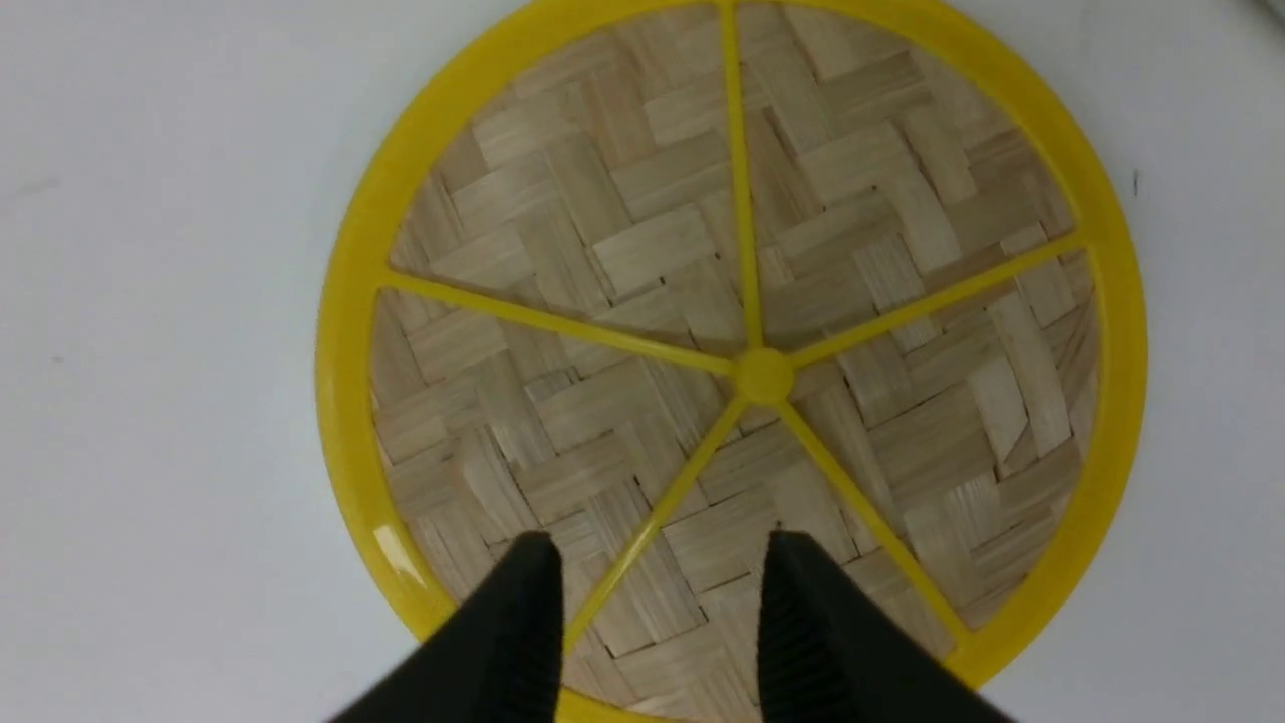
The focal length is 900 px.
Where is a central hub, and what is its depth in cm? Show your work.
Pixel: (765, 370)
Edges: (734, 376), (793, 376)
Span in pixels = 793 - 734 = 59 px
Actual span ≈ 1.5 cm
Depth = focal length × actual span / span in pixels = 900 × 1.5 / 59 = 22.9 cm
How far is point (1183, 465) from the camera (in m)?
0.27
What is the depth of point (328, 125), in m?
0.25
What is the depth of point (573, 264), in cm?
23.6
